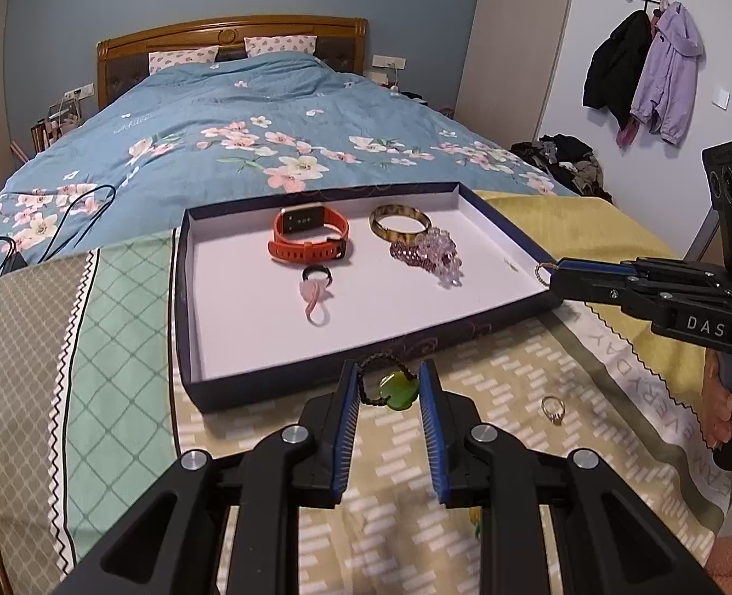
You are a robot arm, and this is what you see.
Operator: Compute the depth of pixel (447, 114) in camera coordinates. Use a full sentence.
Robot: The range from the camera to pixel (447, 114) is 96.4 inches.
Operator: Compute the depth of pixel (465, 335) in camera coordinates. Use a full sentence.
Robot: The range from the camera to pixel (465, 335) is 8.7 inches.
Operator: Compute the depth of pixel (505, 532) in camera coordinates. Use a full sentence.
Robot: The range from the camera to pixel (505, 532) is 1.9 inches.
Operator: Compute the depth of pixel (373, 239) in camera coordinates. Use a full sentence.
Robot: The range from the camera to pixel (373, 239) is 12.3 inches.
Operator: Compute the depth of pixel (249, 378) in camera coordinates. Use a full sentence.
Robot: The range from the camera to pixel (249, 378) is 6.4 inches.
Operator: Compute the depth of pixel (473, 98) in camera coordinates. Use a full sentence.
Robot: The range from the camera to pixel (473, 98) is 86.2 inches.
